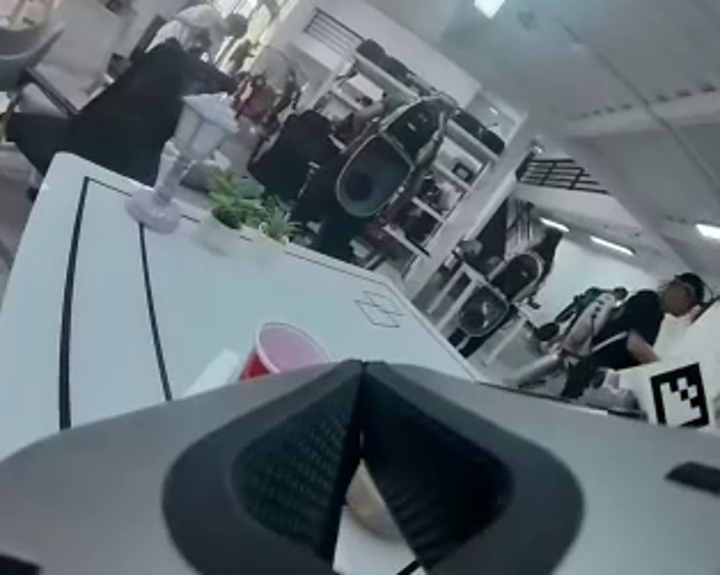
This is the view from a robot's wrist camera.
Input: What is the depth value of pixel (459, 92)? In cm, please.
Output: About 370.4 cm.
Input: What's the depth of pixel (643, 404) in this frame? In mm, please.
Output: Close to 224 mm.
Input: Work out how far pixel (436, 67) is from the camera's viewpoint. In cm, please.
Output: Somewhere near 363.8 cm.
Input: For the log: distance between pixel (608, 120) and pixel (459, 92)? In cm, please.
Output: Roughly 180.3 cm.
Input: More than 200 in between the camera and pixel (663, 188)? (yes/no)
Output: no
